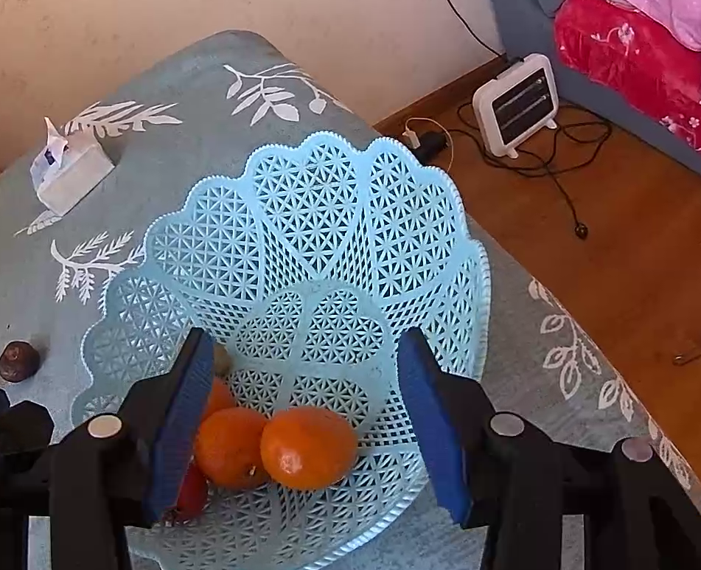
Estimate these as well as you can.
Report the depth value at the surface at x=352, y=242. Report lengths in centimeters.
24.1 centimeters
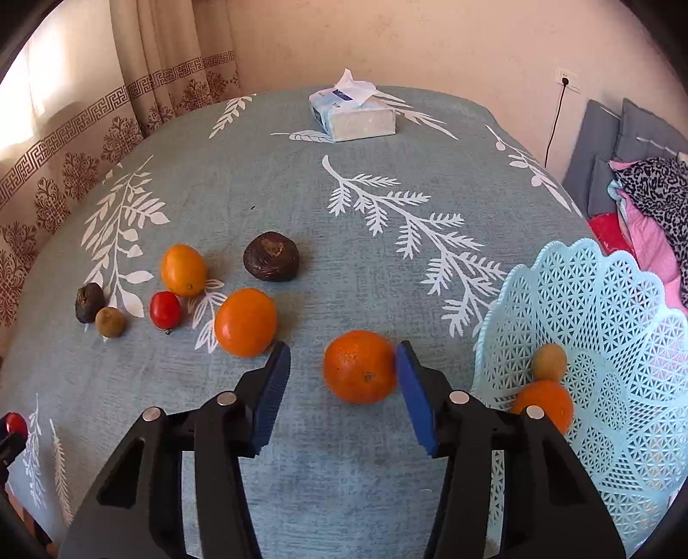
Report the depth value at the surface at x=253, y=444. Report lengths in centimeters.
6.3 centimeters
